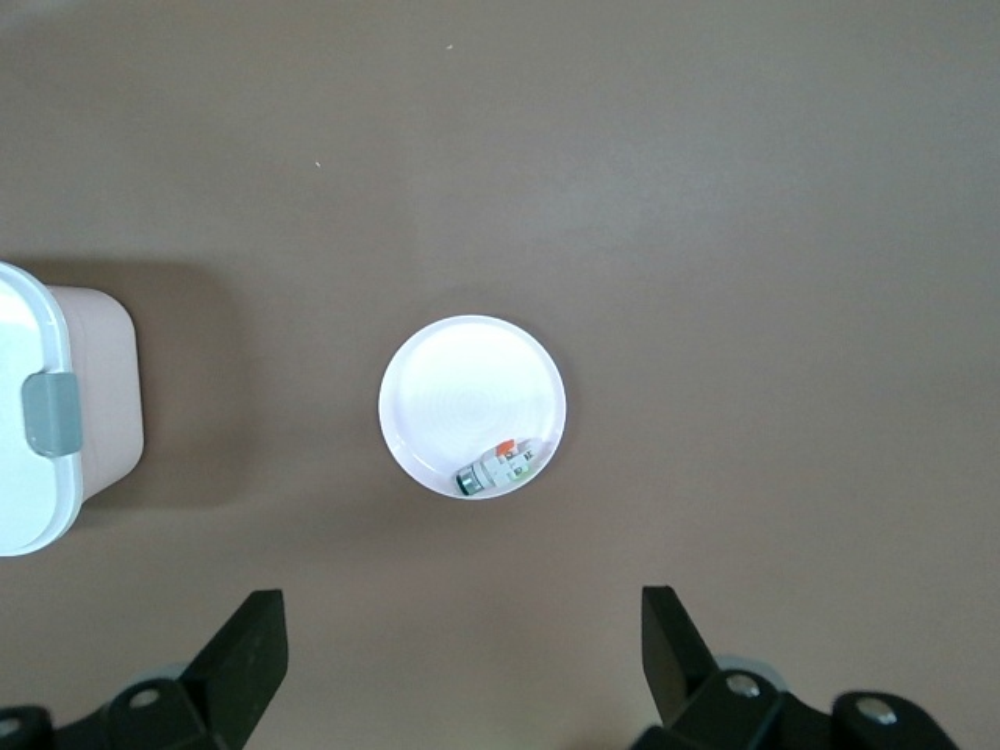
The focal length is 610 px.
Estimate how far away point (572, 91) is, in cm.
57.0
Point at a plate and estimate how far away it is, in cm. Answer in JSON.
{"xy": [471, 383], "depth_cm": 60.8}
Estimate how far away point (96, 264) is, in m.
0.603
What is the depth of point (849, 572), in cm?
63.3
